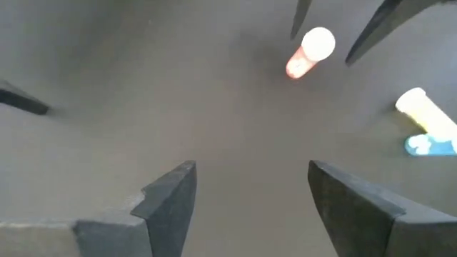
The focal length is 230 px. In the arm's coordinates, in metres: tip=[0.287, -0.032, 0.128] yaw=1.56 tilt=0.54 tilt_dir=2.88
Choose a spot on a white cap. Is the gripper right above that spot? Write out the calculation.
White cap: at (318, 42)
Going straight down, the gripper lands at: (221, 170)
Offset right in the image ≈ 0.076 m
Offset up in the image ≈ 0.109 m
Image right, in the arm's axes = (cos(yaw), sin(yaw)) = (cos(1.56), sin(1.56)) = (0.011, 1.000)
Image up, in the arm's axes = (-sin(yaw), cos(yaw)) = (-1.000, 0.011)
Move = offset right * image right + offset up * image up = 0.076 * (0.011, 1.000) + 0.109 * (-1.000, 0.011) = (-0.108, 0.077) m
New position = tip + move = (0.287, -0.032) + (-0.108, 0.077) = (0.179, 0.045) m
Distance to move = sqrt((-0.108)^2 + 0.077^2) = 0.133 m
Lined up (within 0.02 m)? 0.133 >= 0.02, so no
